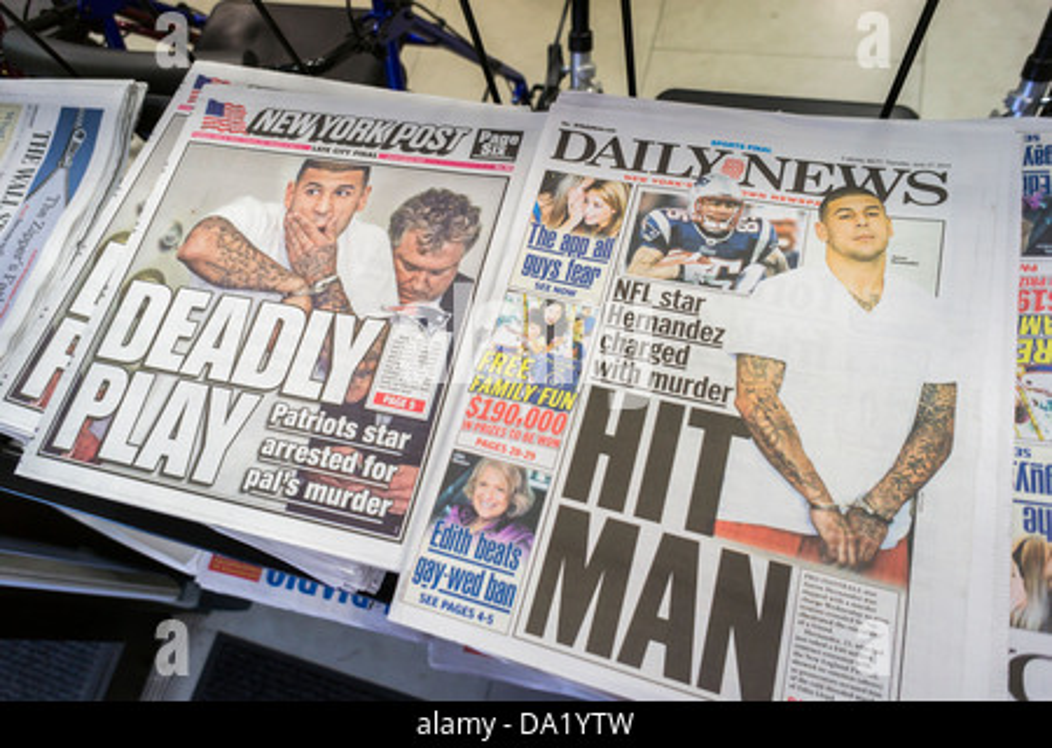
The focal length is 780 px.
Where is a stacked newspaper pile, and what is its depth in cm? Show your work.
Position in the image: (737, 412)
Opposite edges: (569, 674), (924, 127)
Size in the image = sqrt((924 - 569)^2 + (674 - 127)^2) = 652 px
True size ≈ 36.0 cm
Depth = focal length * true size / size in the image = 780 * 36.0 / 652 = 43.1 cm
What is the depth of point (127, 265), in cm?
51.3
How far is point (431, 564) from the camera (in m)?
0.424
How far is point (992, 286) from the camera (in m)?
0.425
